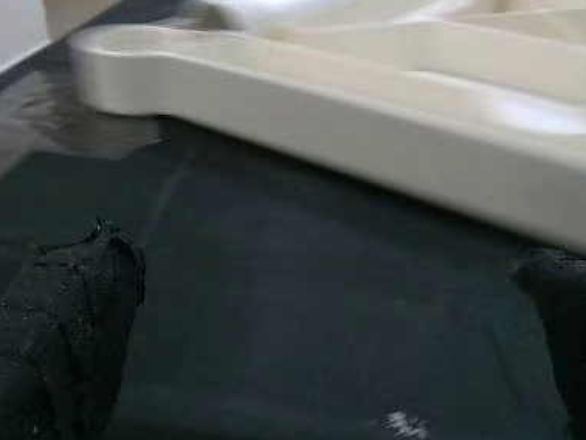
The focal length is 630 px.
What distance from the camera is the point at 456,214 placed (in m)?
0.263

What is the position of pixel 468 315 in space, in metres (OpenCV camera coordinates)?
(0.058, 0.031, 0.211)

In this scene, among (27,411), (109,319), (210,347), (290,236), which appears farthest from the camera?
(290,236)

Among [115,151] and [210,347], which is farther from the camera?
[115,151]

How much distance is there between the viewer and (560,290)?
0.093 meters

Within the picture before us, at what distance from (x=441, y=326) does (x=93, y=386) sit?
5.73 inches

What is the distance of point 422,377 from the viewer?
188 mm

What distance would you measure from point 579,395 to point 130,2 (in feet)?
1.692

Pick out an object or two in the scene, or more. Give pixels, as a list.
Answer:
- pale cylinder [262, 10]

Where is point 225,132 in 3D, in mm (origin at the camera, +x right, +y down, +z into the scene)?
(-33, -43, 312)

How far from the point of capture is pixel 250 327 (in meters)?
0.203

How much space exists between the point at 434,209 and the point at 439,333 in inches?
2.93

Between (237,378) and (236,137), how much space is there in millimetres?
158

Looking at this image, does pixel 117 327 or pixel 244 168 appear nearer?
pixel 117 327

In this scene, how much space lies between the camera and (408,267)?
232 millimetres

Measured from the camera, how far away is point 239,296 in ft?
0.706

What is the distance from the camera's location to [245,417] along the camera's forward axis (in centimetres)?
17.4

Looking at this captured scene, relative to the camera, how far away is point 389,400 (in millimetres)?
180
